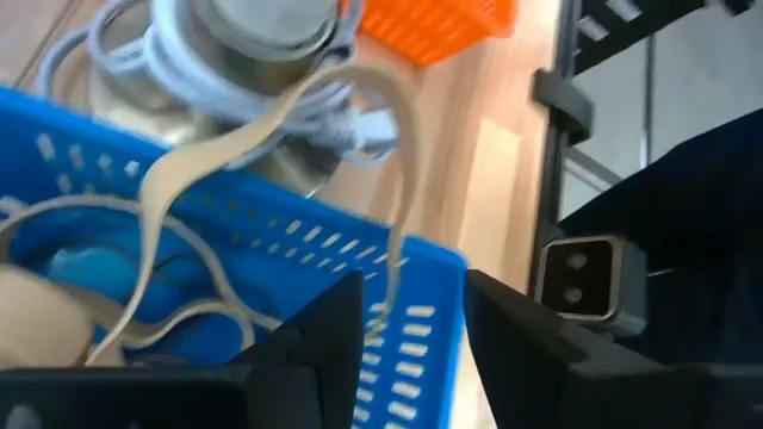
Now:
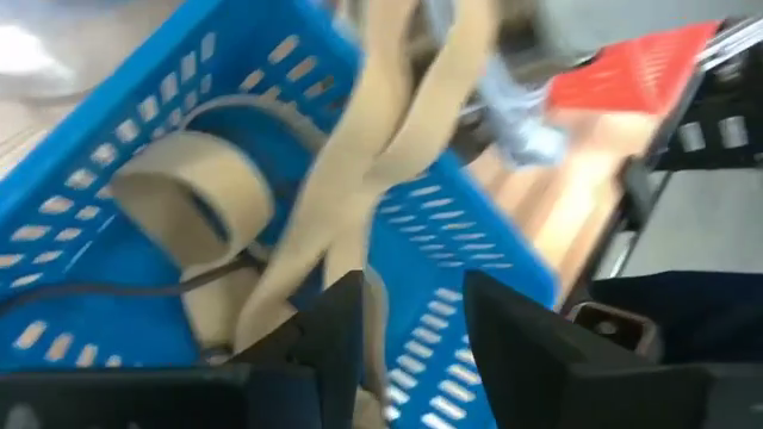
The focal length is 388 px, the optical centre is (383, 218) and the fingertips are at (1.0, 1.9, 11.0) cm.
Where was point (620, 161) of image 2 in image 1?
[530, 83]
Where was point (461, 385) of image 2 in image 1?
[410, 381]
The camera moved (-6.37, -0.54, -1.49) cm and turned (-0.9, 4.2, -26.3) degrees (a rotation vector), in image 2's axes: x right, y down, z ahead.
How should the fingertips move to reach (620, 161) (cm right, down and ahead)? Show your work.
Match in image 1: (530, 83)
Lens distortion: small
With the camera's turn undone = (530, 83) rotated by (0.9, -4.2, 26.3) degrees = (544, 151)
Parallax in x = 544 − 620 = -76 px
Pixels from centre = 544 − 383 = 161 px
Depth = (focal length × move right − pixels from centre × move ahead) / parallax = (388 × (-6.37) − 161 × (-1.49)) / (-76) = (-2471.56 − (-239.89)) / (-76) = -2231.67 / (-76) = 29.4 cm
Right of the camera ≈ 18.2 cm
Down from the camera ≈ -4.4 cm
Offset = (right, down, depth) − fingertips = (18.2, -4.4, 29.4) − (1.0, 1.9, 11.0) = (17.2, -6.3, 18.4) cm
Would closing now pinch that exact spot? no
